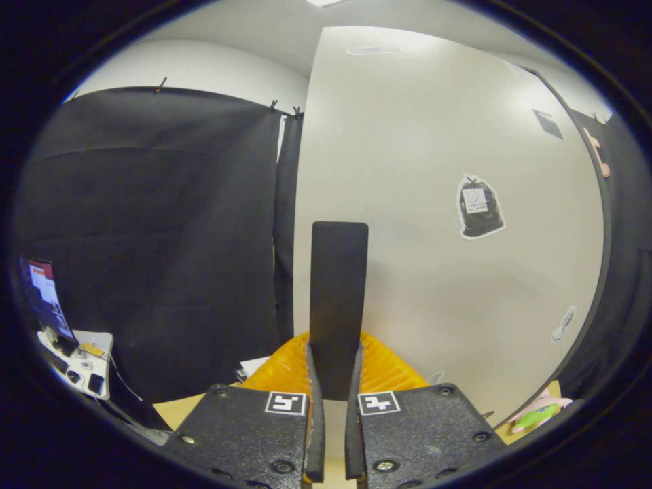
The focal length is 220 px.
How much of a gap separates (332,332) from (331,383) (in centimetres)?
4.3

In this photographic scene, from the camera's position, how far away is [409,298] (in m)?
0.142

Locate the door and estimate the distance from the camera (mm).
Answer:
[439, 170], 135 mm

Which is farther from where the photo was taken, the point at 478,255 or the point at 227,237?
the point at 227,237

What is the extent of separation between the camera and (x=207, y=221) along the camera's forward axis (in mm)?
537

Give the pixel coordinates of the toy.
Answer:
(534,414)

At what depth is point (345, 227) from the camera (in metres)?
0.115

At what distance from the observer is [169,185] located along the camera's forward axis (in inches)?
17.46

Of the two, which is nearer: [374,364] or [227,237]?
[374,364]

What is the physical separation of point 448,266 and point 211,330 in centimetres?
66.0

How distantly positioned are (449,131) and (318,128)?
11.4 cm

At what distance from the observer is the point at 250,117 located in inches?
22.53

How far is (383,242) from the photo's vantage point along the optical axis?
0.151 meters

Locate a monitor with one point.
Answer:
[42,293]

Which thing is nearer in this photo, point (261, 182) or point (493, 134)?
point (493, 134)

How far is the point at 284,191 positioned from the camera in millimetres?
658

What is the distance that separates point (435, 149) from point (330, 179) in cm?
8.8

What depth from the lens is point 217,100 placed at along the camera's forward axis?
18.84 inches

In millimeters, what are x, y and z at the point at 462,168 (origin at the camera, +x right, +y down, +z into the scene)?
(99, -64, 128)

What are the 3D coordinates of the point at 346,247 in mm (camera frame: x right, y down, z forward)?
(11, 2, 115)
